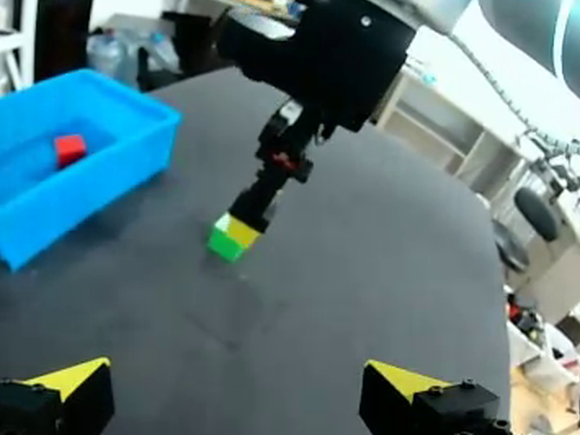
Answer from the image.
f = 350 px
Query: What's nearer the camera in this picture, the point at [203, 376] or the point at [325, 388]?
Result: the point at [203, 376]
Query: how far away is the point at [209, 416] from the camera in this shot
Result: roughly 206 millimetres
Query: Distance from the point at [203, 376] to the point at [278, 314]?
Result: roughly 93 millimetres
